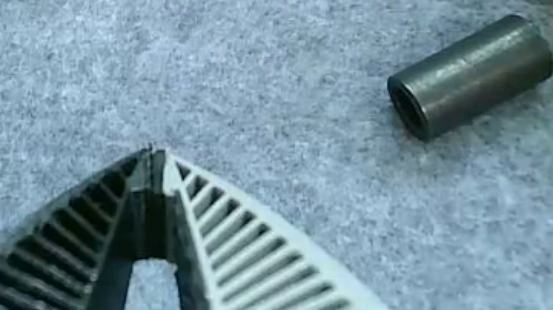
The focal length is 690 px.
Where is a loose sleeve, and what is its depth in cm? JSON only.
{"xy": [470, 75], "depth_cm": 15.8}
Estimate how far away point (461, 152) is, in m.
0.17
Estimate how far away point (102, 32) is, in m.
0.20
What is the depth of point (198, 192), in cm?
11.8
